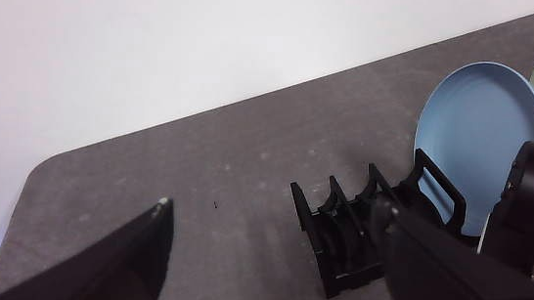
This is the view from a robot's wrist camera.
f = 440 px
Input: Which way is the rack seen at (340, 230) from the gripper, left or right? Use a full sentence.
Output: With the gripper as reference, the rack seen at (340, 230) sits to the right.
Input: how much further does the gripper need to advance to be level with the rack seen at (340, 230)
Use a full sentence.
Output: The rack seen at (340, 230) lies ahead of the gripper tips, along the gripper axis, by 0.356 m.
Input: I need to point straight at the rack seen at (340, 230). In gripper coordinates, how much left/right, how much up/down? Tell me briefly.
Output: The gripper should go 0.082 m right and 0.247 m down.
